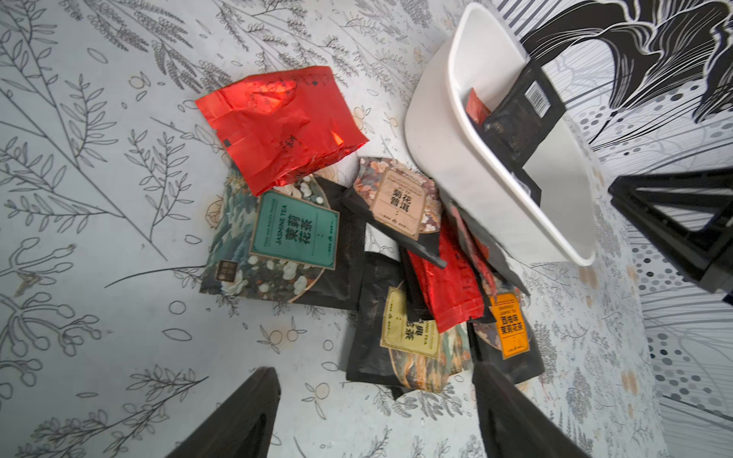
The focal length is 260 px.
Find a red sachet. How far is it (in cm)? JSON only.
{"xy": [281, 120], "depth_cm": 14.6}
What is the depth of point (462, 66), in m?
0.282
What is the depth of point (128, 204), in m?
0.117
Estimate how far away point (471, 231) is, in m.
0.214
